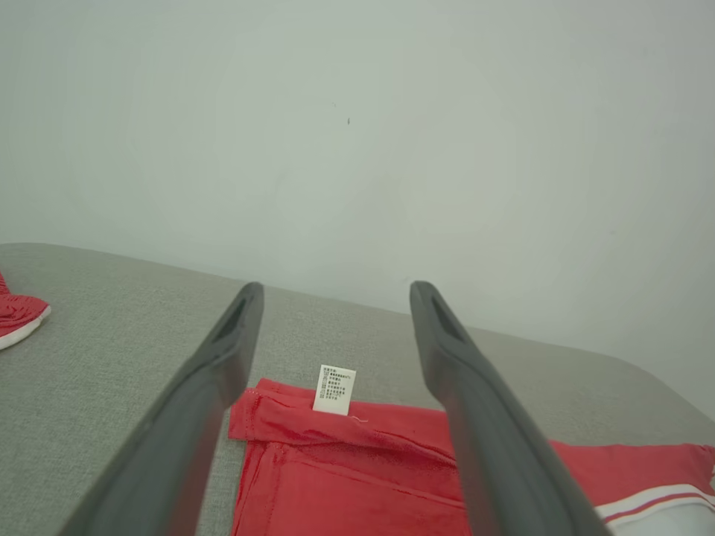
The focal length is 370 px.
1. Measure how far pixel column 67, row 416 and pixel column 257, row 109 are from each other.
1: 23 cm
2: 49 cm
2
2. Determine the distance from pixel column 663, row 176 to pixel column 138, row 337.
1: 92 cm
2: 30 cm
3: 52 cm
4: 162 cm
1
3. Quick one: depth of pixel column 623, row 295?
1: 37 cm
2: 80 cm
2
4. Farther one, pixel column 1, row 157 or pixel column 67, row 416?
1: pixel column 1, row 157
2: pixel column 67, row 416
1
